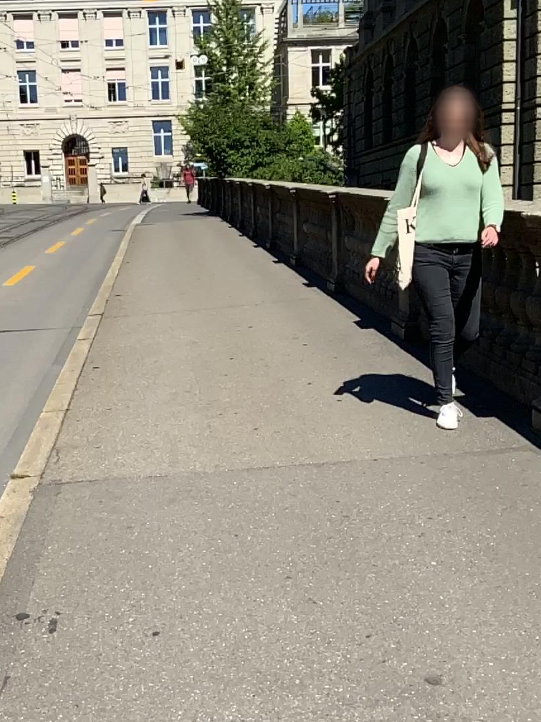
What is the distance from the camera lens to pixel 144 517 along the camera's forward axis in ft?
14.2

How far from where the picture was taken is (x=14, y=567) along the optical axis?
12.6ft

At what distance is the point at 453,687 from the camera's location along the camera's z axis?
2817mm

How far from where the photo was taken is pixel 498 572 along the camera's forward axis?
3630 millimetres

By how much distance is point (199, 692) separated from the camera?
2834 millimetres

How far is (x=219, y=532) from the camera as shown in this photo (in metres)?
4.14

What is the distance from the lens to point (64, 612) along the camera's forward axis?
11.2 ft

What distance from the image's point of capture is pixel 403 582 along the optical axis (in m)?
3.57
